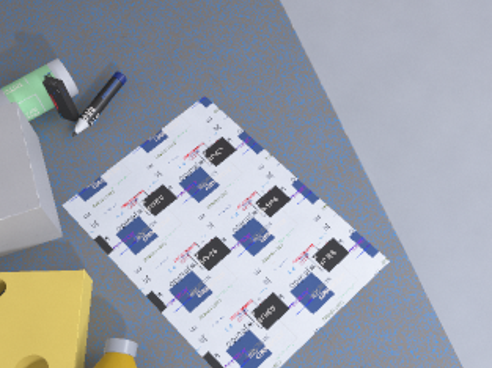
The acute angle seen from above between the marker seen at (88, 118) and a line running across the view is 59 degrees.
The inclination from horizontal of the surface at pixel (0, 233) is 90 degrees.
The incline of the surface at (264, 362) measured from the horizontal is 0 degrees.
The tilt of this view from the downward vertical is 29 degrees.
